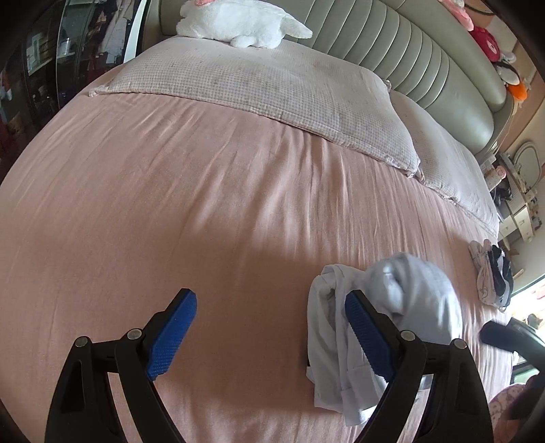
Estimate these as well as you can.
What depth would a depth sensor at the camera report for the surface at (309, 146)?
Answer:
298 millimeters
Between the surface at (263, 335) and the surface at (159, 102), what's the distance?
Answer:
346 millimeters
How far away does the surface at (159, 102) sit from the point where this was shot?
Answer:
251 millimeters
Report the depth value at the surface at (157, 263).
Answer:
156 millimeters
